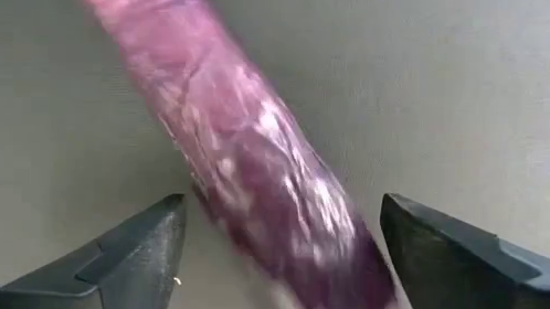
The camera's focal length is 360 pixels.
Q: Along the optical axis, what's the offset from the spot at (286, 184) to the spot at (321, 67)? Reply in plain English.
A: Around 0.035 m deeper.
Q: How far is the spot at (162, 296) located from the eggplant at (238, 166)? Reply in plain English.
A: About 0.037 m apart.
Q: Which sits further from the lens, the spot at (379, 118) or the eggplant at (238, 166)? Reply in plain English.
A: The spot at (379, 118) is the farther one.
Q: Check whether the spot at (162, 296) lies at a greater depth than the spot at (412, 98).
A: Nope
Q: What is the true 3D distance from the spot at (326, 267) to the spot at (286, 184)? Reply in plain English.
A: Around 0.024 m.
